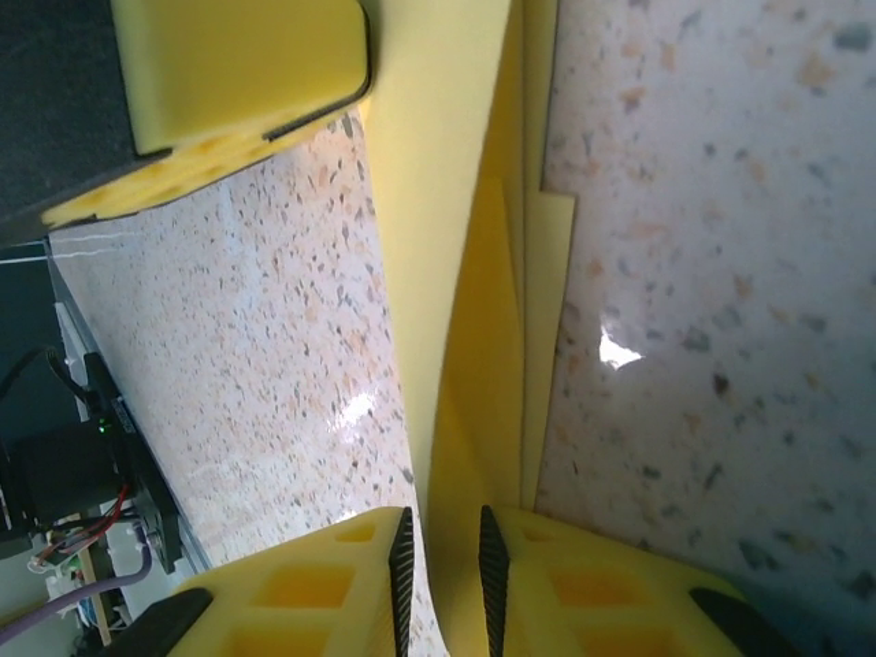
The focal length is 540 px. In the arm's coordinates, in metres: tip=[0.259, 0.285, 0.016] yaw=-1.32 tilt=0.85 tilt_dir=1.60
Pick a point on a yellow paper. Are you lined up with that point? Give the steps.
Yellow paper: pixel (452, 271)
Where the gripper would land if lowered straight down: (457, 527)
Gap right in the picture ~ -0.005 m
Gap up in the picture ~ 0.045 m
Picture right, in the arm's axes = (cos(yaw), sin(yaw)) = (cos(-1.32), sin(-1.32)) = (0.248, -0.969)
Picture up, in the arm's axes = (-sin(yaw), cos(yaw)) = (0.969, 0.248)
Move = gap right * picture right + gap up * picture up = -0.005 * (0.248, -0.969) + 0.045 * (0.969, 0.248) = (0.042, 0.016) m
Goal = tip + move = (0.259, 0.285) + (0.042, 0.016) = (0.301, 0.301) m
Distance to move = sqrt(0.042**2 + 0.016**2) = 0.045 m
Lined up (within 0.02 m)? 0.045 >= 0.02, so no
